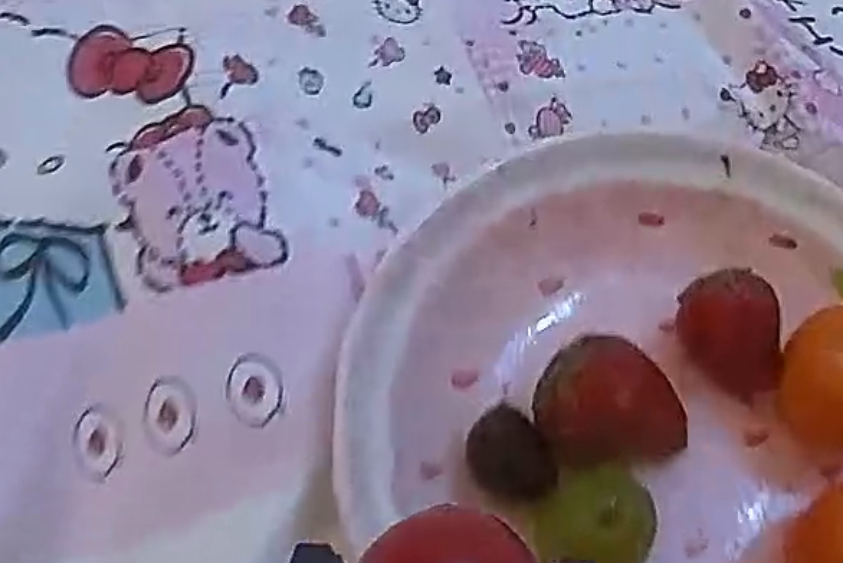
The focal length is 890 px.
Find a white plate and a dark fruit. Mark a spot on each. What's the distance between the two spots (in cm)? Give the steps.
White plate: at (393, 297), depth: about 23.4 cm
Dark fruit: at (508, 451), depth: about 22.5 cm
Offset across the image: about 5.0 cm
Depth offset = 23.4 - 22.5 = 0.9 cm
Distance = sqrt(offset across the image^2 + depth offset^2) = sqrt(5.0^2 + 0.9^2) = 5.1 cm
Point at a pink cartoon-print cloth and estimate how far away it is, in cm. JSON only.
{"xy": [5, 124], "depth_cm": 25.5}
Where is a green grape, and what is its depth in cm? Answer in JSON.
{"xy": [597, 520], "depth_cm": 21.0}
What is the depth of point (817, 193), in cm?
26.5
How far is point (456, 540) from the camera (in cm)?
11.2
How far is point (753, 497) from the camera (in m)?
0.242
